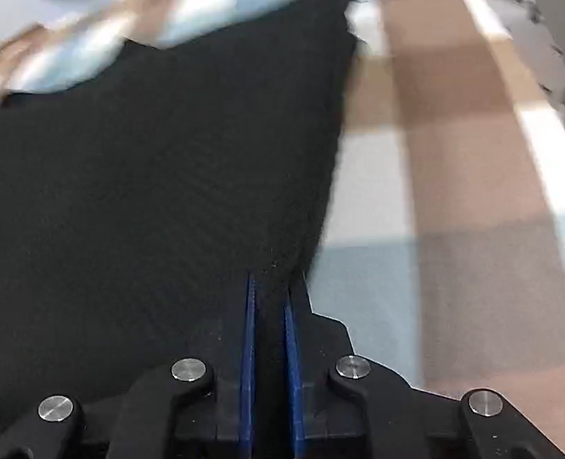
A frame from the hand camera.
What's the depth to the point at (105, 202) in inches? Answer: Approximately 8.6 in.
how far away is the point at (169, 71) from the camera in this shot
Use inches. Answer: Around 10.9 in.
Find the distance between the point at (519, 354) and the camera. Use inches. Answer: Approximately 5.2 in.
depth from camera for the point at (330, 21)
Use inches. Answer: That's 9.9 in.
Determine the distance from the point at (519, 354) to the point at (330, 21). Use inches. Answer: Close to 8.8 in.
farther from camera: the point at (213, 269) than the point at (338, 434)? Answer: Yes
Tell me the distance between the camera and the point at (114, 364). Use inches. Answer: 6.5 in.
